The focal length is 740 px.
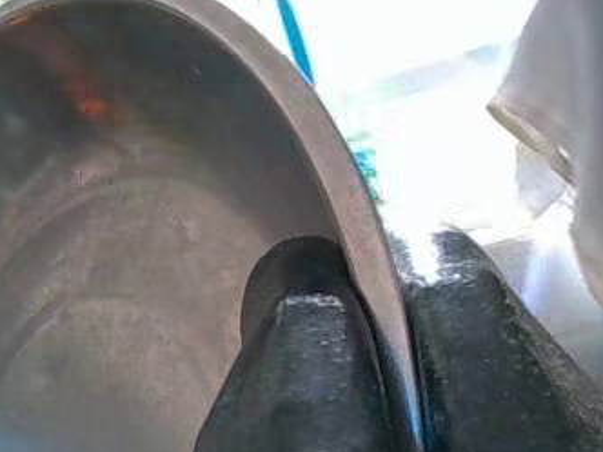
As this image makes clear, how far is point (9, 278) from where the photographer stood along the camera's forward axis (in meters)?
0.182

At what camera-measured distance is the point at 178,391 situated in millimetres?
137

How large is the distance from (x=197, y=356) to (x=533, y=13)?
1.006 feet

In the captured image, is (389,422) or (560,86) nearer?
(389,422)

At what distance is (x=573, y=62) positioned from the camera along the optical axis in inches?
14.01

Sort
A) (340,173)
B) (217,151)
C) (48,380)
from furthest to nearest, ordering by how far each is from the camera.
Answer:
(48,380) > (217,151) > (340,173)

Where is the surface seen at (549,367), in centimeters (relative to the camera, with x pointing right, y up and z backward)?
(2.2, -1.2, -6.3)

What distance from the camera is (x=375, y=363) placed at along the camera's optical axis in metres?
0.067

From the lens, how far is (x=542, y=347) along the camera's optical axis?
0.065 meters

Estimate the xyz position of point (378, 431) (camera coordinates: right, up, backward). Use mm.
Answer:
(6, -17, -60)

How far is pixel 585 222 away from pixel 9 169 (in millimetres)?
272

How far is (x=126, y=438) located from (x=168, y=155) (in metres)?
0.059

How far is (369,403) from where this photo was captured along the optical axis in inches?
2.38

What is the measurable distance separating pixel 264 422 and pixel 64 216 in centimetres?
12.8

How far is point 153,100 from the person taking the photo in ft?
0.472

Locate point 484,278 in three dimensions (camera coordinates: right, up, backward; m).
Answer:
(0.018, -0.005, -0.074)

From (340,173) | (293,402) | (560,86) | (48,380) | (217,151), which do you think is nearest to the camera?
(293,402)

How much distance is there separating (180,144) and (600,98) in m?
0.262

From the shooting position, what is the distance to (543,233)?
1.562ft

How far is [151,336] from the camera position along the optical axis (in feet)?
0.480

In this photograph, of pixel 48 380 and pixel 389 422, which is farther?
pixel 48 380

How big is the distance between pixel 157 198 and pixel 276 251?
7.4cm
